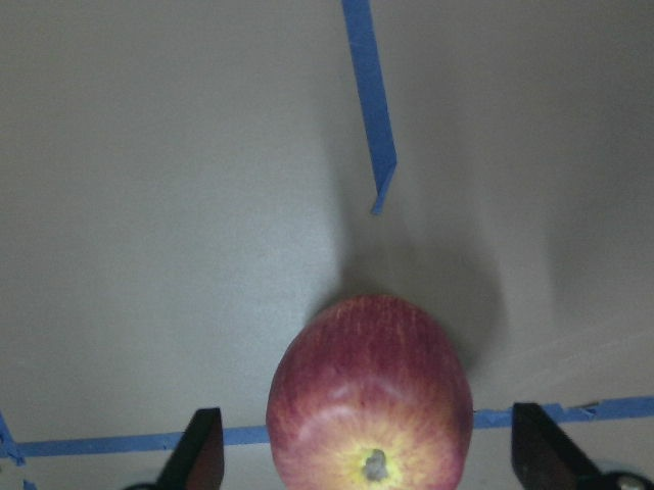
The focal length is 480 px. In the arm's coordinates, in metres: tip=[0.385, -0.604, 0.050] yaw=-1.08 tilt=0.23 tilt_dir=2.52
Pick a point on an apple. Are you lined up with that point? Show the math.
Apple: at (369, 410)
Spot straight below the gripper: (364, 415)
Offset right in the picture ≈ 0.002 m
Offset up in the picture ≈ 0.002 m
Picture right, in the arm's axes = (cos(yaw), sin(yaw)) = (cos(-1.08), sin(-1.08)) = (0.471, -0.882)
Picture up, in the arm's axes = (-sin(yaw), cos(yaw)) = (0.882, 0.471)
Move = offset right × picture right + offset up × picture up = 0.002 × (0.471, -0.882) + 0.002 × (0.882, 0.471) = (0.003, -0.001) m
New position = tip + move = (0.385, -0.604) + (0.003, -0.001) = (0.388, -0.605) m
Distance to move = √(0.003² + (-0.001)²) = 0.003 m
Lined up (within 0.02 m)? 0.003 < 0.02, so yes
